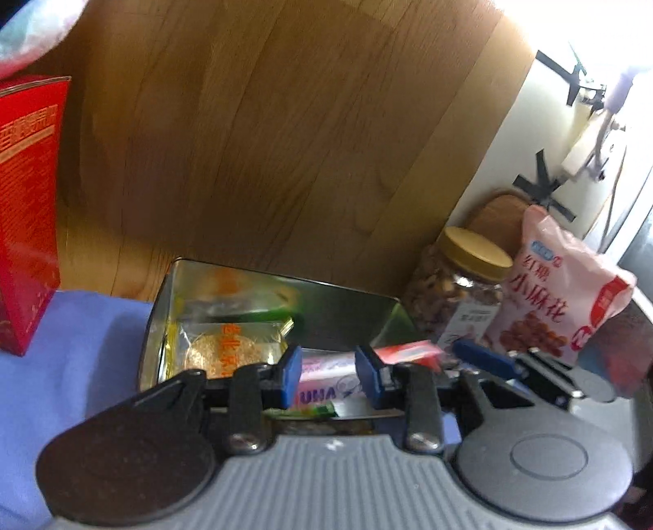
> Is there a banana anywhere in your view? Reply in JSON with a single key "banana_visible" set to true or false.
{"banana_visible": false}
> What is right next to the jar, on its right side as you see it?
A pink snack bag
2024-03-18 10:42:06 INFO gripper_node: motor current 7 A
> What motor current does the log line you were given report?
7 A
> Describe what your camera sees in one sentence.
A black and grey gripper is in front of a shiny metal container holding packaged items, with a jar, a pink snack bag and a red box nearby on a surface with blue cloth.
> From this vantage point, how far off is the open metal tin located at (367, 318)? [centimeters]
Relative to the camera, the open metal tin located at (367, 318) sits at a depth of 28.1 centimetres.
